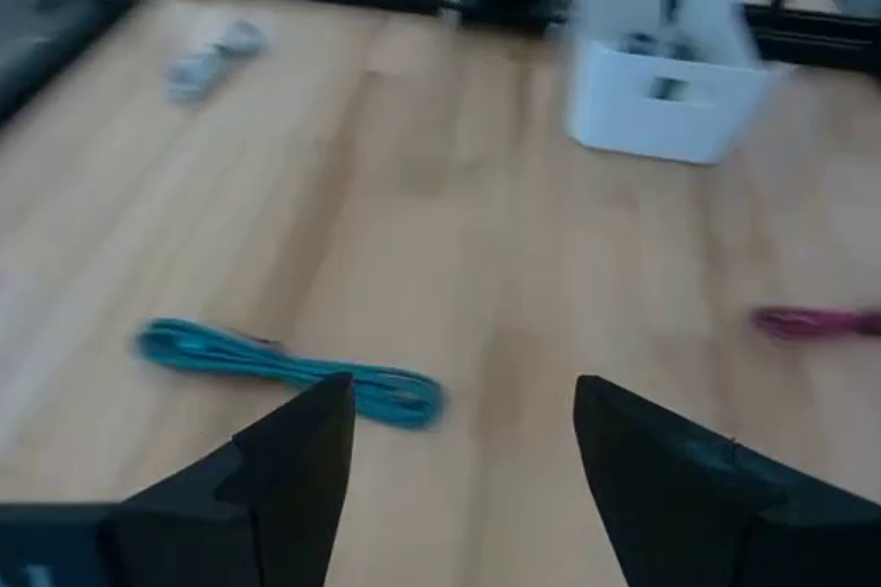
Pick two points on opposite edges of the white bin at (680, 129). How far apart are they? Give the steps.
Actual size ≈ 13.4 cm
Edge pixels: (573, 73), (772, 85)
Size in the image = √((772 - 573)² + (85 - 73)²) = 199 px
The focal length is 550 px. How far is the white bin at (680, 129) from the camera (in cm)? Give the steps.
Depth = focal length × actual size / size in the image = 550 × 13.4 / 199 = 37.0 cm
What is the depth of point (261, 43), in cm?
51.0
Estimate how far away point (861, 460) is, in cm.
28.1
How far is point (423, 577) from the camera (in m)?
0.239
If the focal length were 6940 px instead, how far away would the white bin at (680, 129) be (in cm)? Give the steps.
Depth = focal length × actual size / size in the image = 6940 × 13.4 / 199 = 467.3 cm
